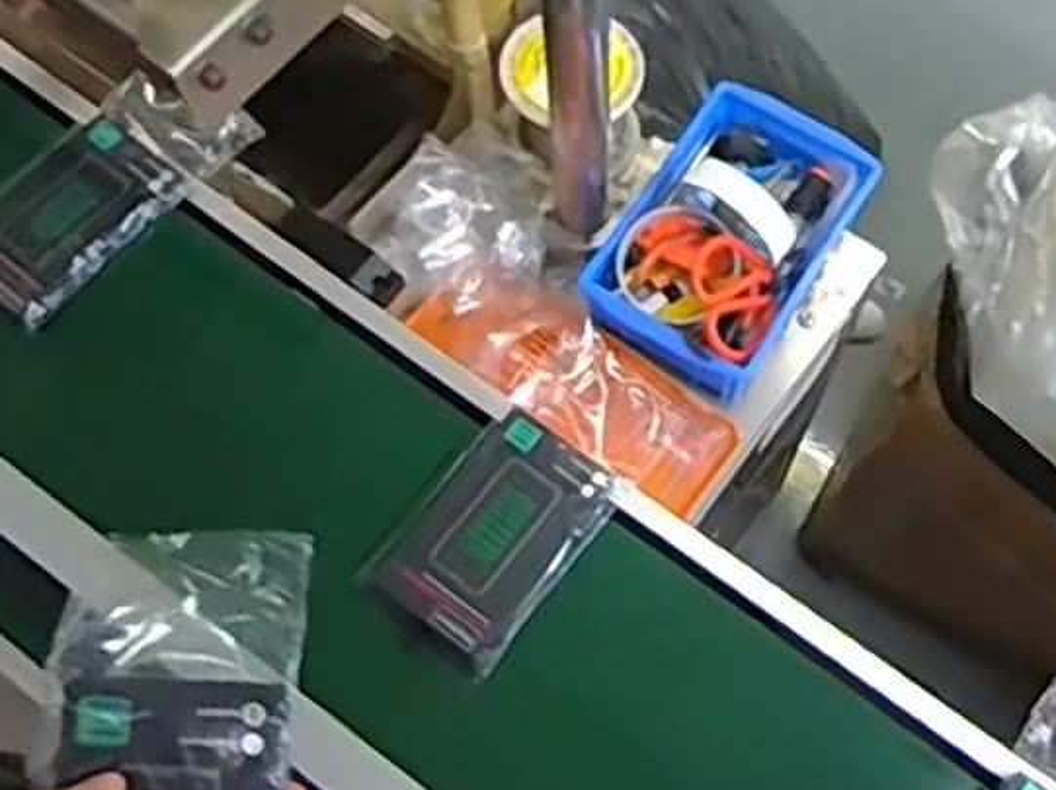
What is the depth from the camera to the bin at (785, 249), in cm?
87.1
